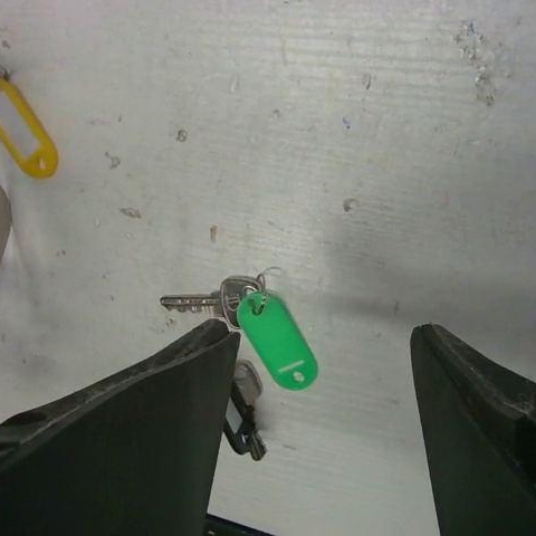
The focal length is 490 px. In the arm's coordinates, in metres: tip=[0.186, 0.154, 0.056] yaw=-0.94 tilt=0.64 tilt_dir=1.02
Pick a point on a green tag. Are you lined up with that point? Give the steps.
Green tag: at (266, 323)
Spot straight below the gripper: (358, 275)
Offset right in the picture ≈ -0.040 m
Offset up in the picture ≈ -0.024 m
Picture right, in the arm's axes = (cos(yaw), sin(yaw)) = (cos(-0.94), sin(-0.94)) = (0.590, -0.808)
Picture up, in the arm's axes = (-sin(yaw), cos(yaw)) = (0.808, 0.590)
Move = offset right × picture right + offset up × picture up = -0.040 × (0.590, -0.808) + (-0.024) × (0.808, 0.590) = (-0.043, 0.018) m
Target = tip + move = (0.186, 0.154) + (-0.043, 0.018) = (0.143, 0.172) m
Distance to move = √((-0.043)² + 0.018²) = 0.047 m
Lined up (within 0.02 m)? 0.047 ≥ 0.02, so no
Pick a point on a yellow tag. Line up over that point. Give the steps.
Yellow tag: at (7, 112)
Spot straight below the gripper: (358, 275)
Offset right in the picture ≈ -0.168 m
Offset up in the picture ≈ 0.065 m
Picture right, in the arm's axes = (cos(yaw), sin(yaw)) = (cos(-0.94), sin(-0.94)) = (0.590, -0.808)
Picture up, in the arm's axes = (-sin(yaw), cos(yaw)) = (0.808, 0.590)
Move = offset right × picture right + offset up × picture up = -0.168 × (0.590, -0.808) + 0.065 × (0.808, 0.590) = (-0.047, 0.174) m
Target = tip + move = (0.186, 0.154) + (-0.047, 0.174) = (0.139, 0.328) m
Distance to move = √((-0.047)² + 0.174²) = 0.180 m
Already lined up (within 0.02 m)? 0.180 ≥ 0.02, so no
